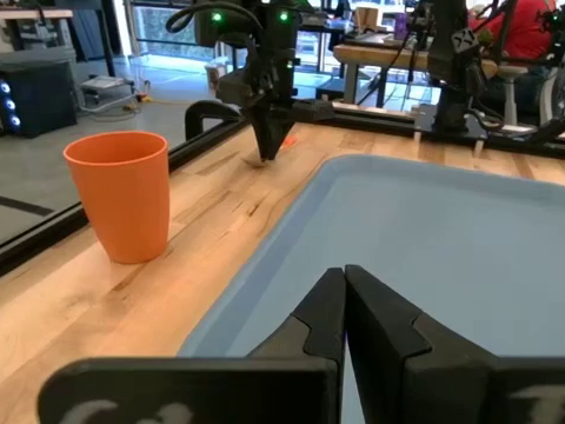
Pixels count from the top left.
In the frame, is the cup left or right of the gripper jaws? left
Pretend the robot grabs the tray at x=480, y=271 and brings it to the cup. Does the gripper carry it left or right in the frame? left
In image coordinates, must the tray at x=480, y=271 move up or down to reach the cup? up
